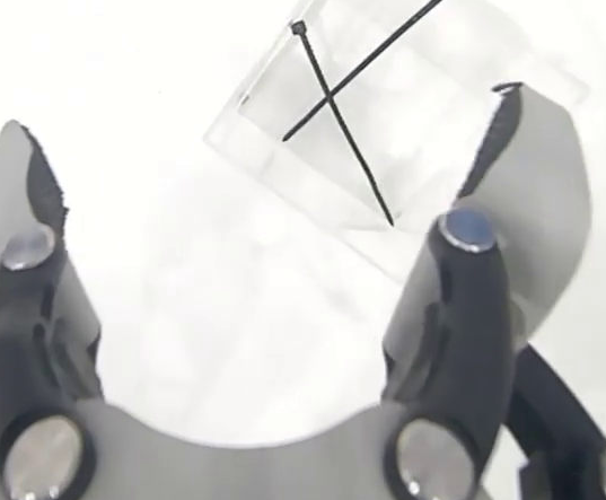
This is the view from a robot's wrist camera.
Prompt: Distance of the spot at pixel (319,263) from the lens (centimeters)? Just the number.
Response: 24.8

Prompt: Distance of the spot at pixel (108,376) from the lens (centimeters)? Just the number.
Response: 30.6

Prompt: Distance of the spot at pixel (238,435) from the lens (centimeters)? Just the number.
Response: 31.0

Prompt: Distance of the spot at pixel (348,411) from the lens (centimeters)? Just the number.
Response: 28.8

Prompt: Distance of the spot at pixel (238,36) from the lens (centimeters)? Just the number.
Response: 19.8

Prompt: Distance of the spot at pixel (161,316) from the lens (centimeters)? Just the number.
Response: 28.0

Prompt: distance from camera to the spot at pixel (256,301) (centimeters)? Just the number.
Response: 26.5

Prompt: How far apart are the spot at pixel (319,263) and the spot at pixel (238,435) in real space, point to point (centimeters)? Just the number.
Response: 11.7

